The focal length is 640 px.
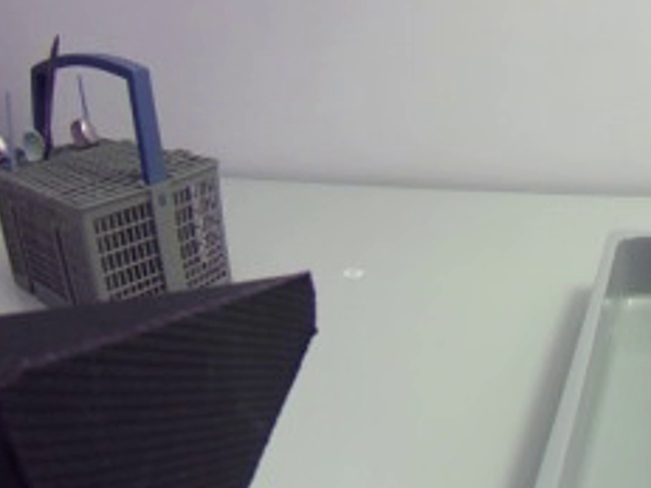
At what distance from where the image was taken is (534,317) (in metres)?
0.487

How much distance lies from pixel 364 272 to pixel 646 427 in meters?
0.317

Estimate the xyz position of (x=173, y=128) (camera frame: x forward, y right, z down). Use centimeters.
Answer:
(98.0, -24.4, -16.9)

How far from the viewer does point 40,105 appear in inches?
23.53

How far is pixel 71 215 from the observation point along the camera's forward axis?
0.463m

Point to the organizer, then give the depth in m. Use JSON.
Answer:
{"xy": [638, 427], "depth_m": 0.339}

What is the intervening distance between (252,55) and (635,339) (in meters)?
0.653

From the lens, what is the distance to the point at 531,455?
0.340 metres

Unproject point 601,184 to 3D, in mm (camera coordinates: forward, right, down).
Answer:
(751, 345, -70)

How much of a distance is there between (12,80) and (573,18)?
3.301 feet

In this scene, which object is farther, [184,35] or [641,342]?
[184,35]

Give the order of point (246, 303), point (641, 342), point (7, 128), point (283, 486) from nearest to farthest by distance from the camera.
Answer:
point (246, 303) → point (283, 486) → point (641, 342) → point (7, 128)

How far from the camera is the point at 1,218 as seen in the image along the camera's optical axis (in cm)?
58.7

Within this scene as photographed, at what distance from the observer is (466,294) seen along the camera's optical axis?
21.23 inches

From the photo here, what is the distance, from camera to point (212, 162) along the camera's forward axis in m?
0.547

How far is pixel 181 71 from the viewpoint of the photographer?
3.076 feet

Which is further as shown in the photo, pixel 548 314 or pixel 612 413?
pixel 548 314

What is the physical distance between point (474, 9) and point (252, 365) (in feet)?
2.426
